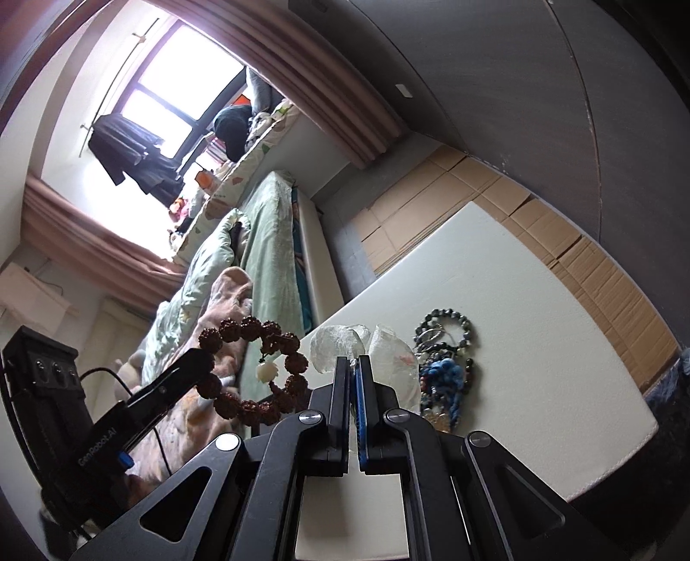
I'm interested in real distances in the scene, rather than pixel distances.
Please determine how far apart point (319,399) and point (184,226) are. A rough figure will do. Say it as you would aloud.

Two hundred fifty-one centimetres

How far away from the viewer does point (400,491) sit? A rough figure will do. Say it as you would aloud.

Twenty-two centimetres

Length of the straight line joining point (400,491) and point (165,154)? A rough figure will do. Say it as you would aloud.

Three hundred eight centimetres

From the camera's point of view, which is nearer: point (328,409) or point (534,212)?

Point (328,409)

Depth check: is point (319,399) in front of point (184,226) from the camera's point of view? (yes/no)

Yes

